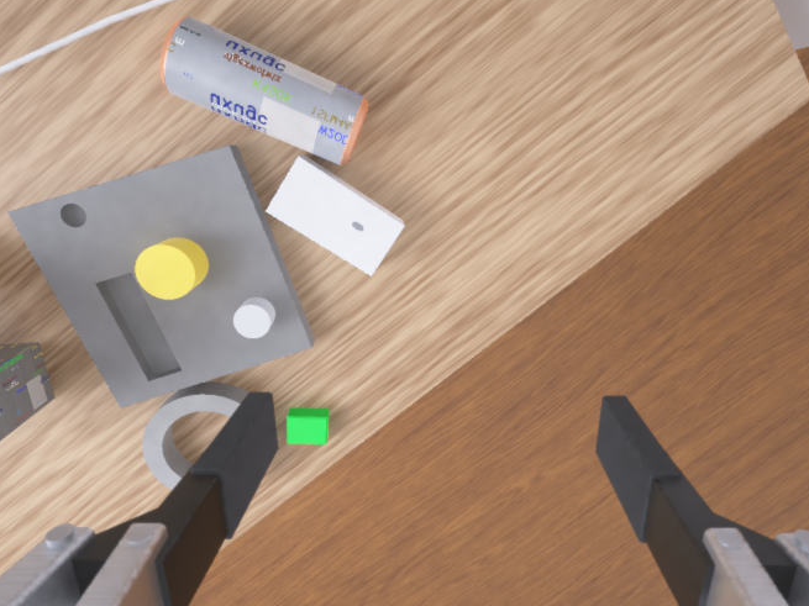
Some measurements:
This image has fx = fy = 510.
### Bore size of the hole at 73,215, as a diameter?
2 centimeters.

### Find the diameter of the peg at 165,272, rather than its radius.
4 centimeters.

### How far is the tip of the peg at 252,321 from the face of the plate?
2 centimeters.

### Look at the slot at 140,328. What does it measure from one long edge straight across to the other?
3 centimeters.

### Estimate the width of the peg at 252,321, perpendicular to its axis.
3 centimeters.

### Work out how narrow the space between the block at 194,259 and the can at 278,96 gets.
2 centimeters.

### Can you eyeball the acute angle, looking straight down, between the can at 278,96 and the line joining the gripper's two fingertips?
23°.

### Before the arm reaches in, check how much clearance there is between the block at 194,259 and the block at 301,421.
6 centimeters.

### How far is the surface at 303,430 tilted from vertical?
90°.

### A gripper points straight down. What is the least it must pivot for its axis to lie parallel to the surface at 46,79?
90°.

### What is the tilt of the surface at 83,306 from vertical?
90°.

